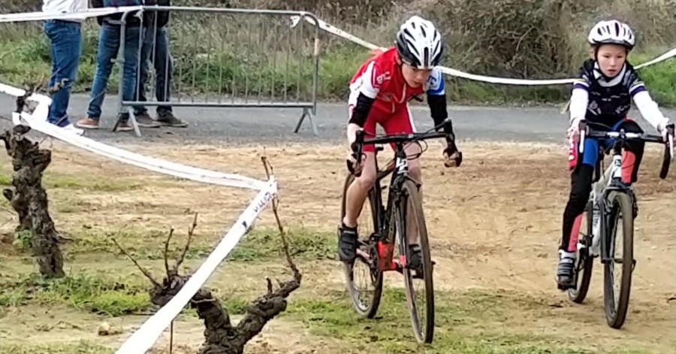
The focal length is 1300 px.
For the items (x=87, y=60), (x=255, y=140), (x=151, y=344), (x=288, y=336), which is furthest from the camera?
(x=87, y=60)

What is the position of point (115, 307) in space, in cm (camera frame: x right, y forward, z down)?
(-122, 714, 72)

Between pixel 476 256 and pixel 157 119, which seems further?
pixel 157 119

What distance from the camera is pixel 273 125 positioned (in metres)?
15.8

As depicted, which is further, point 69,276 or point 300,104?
point 300,104

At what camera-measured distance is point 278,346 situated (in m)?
6.55

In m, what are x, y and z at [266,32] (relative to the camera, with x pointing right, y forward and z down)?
(-0.90, 16.38, -1.81)

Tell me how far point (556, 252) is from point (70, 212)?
3600 mm

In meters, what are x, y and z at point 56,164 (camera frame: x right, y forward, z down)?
(-2.59, 12.00, -0.12)

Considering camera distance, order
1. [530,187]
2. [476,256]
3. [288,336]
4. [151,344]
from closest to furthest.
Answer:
[151,344]
[288,336]
[476,256]
[530,187]

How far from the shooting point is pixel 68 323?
22.6 ft

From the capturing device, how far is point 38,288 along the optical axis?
7.42 m

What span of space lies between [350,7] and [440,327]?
16.1m

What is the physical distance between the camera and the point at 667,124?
23.3ft

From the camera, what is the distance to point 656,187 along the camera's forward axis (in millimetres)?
12016

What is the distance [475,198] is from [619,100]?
397cm

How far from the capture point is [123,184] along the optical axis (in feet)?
36.4

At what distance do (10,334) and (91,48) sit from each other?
43.5 feet

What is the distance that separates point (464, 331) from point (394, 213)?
742mm

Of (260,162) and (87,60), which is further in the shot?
(87,60)

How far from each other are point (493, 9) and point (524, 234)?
31.5 ft

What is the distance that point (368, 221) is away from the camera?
7.71 meters

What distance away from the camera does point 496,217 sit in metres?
10.6
